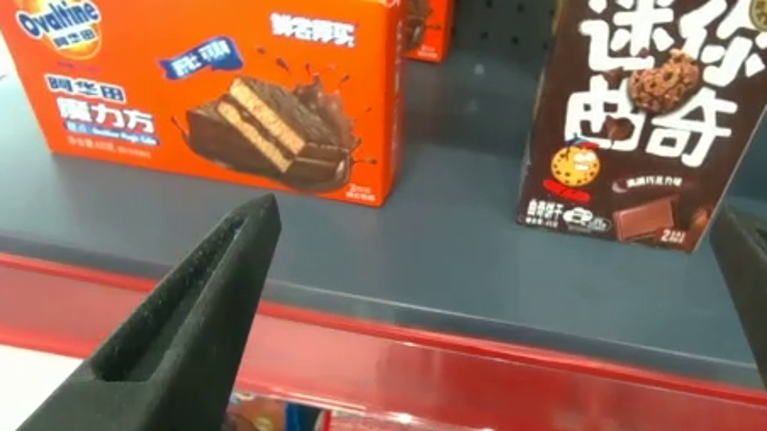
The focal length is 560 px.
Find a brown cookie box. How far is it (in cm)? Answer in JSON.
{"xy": [683, 75], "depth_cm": 21.7}
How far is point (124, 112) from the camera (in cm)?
25.9
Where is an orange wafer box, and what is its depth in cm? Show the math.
Pixel: (197, 75)
Endpoints: (5, 42), (397, 90)
Size in the image = √((397 − 5)² + (90 − 42)²) = 395 px
True size ≈ 17.8 cm
Distance = focal length × true size ÷ size in the image = 560 × 17.8 ÷ 395 = 25.2 cm
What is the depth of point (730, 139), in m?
0.233
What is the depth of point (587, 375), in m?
0.214
